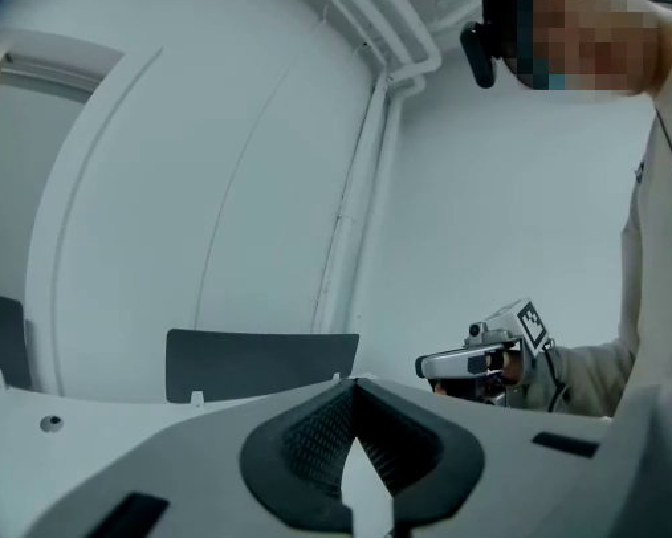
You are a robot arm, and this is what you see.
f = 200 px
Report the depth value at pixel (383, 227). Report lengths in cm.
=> The depth is 112.8 centimetres.
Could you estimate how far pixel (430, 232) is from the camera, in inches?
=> Approximately 37.3 inches.
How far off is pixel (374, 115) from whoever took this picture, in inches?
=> 42.1 inches or so.
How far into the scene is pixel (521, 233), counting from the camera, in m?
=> That's 0.659 metres.
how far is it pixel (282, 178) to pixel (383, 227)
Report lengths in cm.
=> 61.2 centimetres
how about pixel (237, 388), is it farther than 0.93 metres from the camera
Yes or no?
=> No
